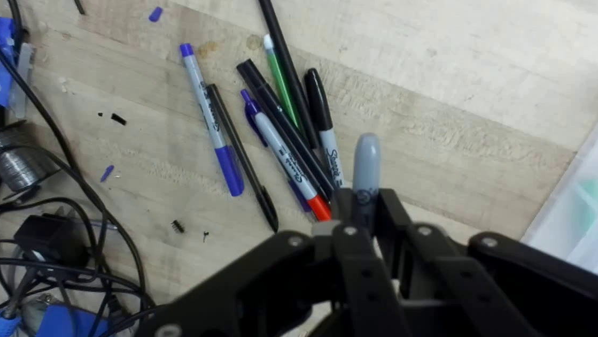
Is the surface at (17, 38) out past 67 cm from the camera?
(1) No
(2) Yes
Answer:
(1) No
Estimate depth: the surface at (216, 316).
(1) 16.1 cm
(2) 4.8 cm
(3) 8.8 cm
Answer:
(3) 8.8 cm
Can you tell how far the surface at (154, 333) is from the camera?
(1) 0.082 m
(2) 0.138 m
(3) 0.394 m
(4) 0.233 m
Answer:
(1) 0.082 m
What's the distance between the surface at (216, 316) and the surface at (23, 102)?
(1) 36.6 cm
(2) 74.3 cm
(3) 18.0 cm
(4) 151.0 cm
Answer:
(1) 36.6 cm
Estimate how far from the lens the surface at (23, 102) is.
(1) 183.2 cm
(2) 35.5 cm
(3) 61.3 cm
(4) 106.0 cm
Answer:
(2) 35.5 cm
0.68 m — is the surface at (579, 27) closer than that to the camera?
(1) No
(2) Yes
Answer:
(2) Yes
